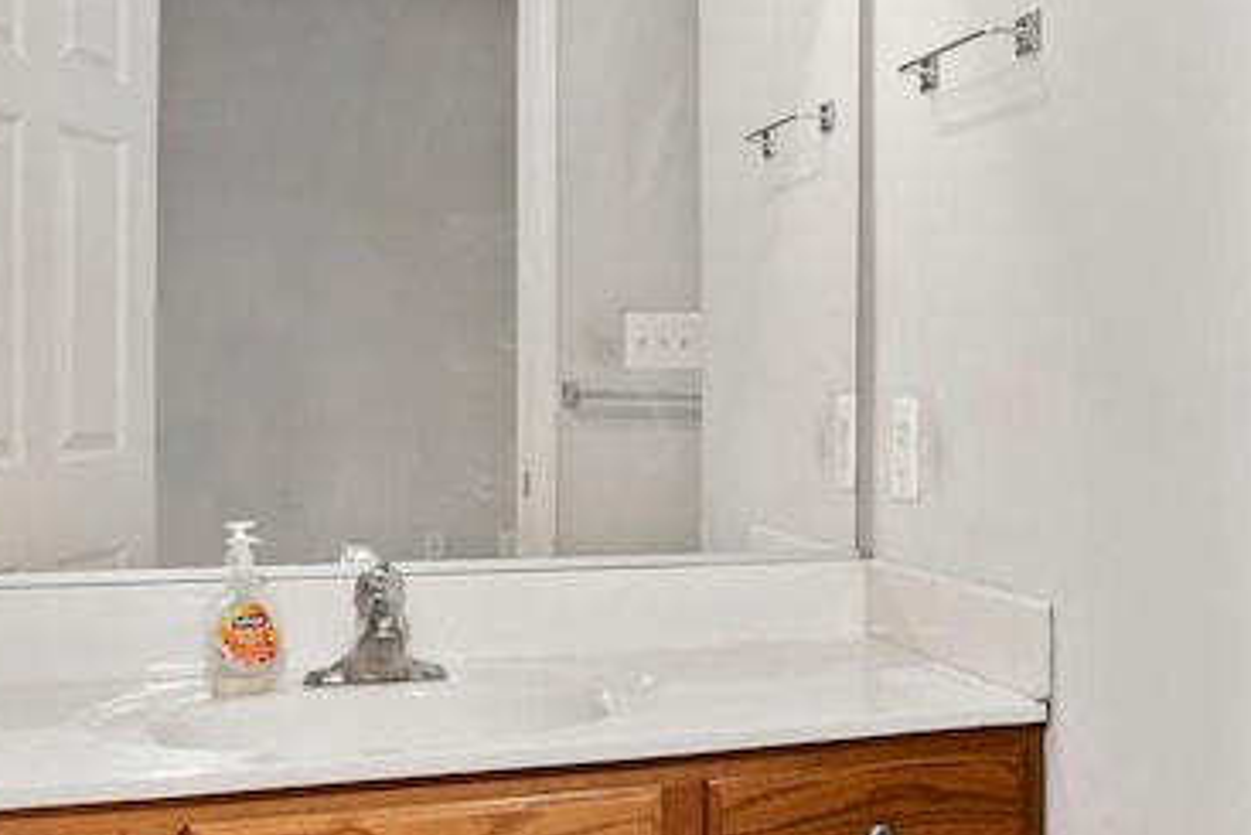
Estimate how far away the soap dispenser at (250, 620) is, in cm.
193.3
